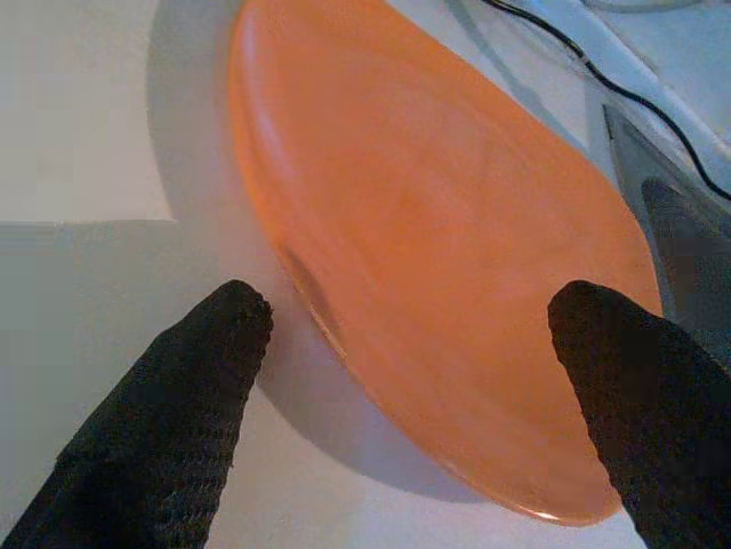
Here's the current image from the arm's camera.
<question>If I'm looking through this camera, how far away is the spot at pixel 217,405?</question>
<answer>about 76 mm</answer>
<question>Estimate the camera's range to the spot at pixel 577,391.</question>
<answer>about 93 mm</answer>
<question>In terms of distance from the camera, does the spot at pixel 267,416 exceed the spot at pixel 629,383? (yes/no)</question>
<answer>yes</answer>
